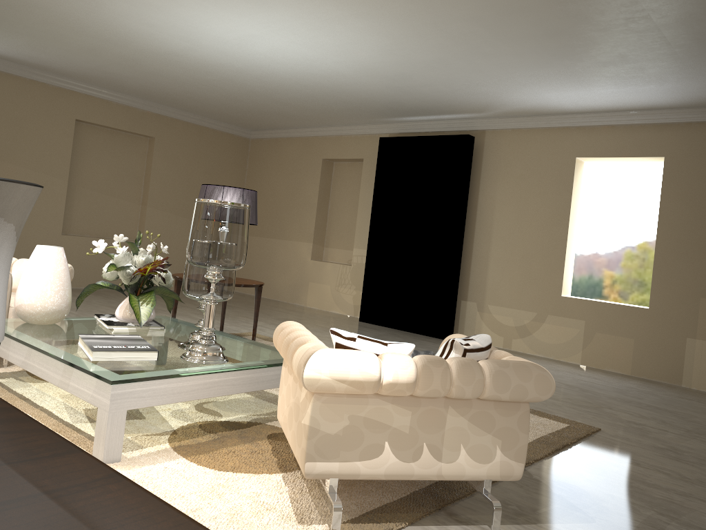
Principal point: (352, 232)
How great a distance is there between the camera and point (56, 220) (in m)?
6.91

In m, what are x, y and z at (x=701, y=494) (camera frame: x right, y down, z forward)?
(1.46, 1.10, 2.56)

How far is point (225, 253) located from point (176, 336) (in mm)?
1596

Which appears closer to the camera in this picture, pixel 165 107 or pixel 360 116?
pixel 360 116

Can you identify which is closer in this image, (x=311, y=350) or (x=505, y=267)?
(x=311, y=350)

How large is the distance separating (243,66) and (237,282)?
2198 millimetres

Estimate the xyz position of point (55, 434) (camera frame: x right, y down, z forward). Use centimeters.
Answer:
(-9, 6, 18)

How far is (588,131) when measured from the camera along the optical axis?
229 inches

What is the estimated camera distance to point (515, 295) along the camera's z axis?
613 cm

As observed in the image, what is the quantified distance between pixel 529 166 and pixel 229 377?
4.48m

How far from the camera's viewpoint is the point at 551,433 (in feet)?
10.4

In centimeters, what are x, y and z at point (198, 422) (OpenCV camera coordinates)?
(-69, 84, 270)

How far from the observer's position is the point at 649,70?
174 inches

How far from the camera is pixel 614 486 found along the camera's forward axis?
253cm

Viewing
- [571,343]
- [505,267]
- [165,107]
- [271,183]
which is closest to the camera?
[571,343]

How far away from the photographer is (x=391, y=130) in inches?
286

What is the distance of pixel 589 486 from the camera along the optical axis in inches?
98.3

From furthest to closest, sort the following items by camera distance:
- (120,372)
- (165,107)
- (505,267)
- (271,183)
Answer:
(271,183) → (165,107) → (505,267) → (120,372)

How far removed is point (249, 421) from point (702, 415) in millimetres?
3109

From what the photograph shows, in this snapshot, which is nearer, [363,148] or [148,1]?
[148,1]

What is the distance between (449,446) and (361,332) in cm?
426

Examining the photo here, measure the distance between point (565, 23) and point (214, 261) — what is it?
265 centimetres

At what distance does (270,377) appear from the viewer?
270cm
